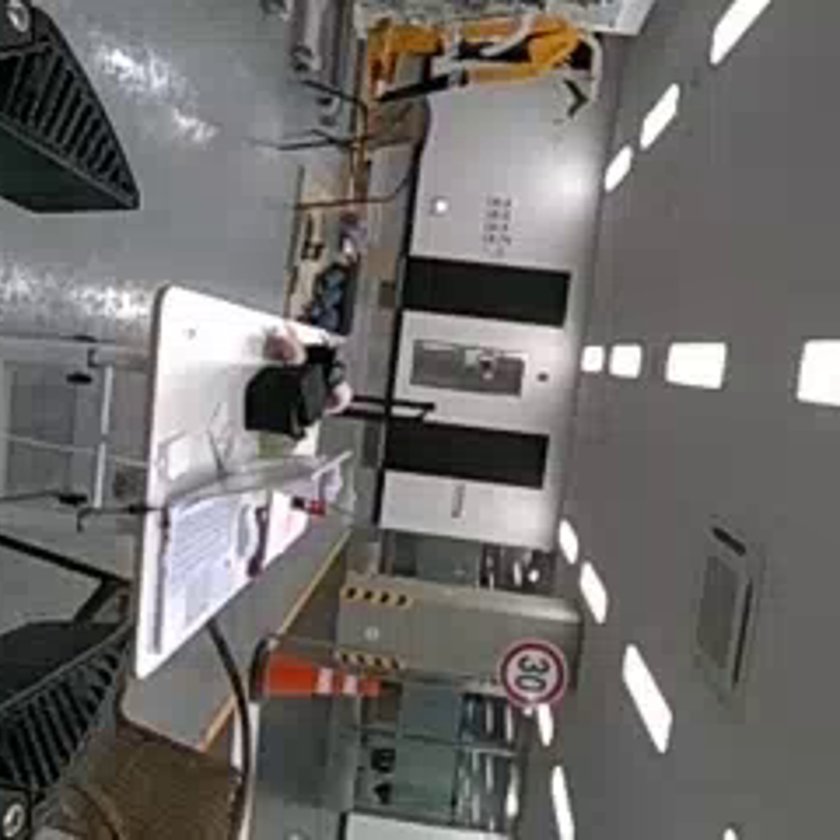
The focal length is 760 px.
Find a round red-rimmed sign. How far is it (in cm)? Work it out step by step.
Position in the image: (537, 666)
Edges: (498, 673), (568, 673)
Size in pixels = 568 - 498 = 70 px
Physical size ~ 46.7 cm
Depth = focal length * physical size / size in pixels = 760 * 46.7 / 70 = 507.0 cm
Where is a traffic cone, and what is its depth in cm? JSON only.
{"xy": [299, 677], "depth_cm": 481.8}
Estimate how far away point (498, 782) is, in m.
9.087
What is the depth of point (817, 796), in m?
2.969
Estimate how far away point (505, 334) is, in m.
8.993
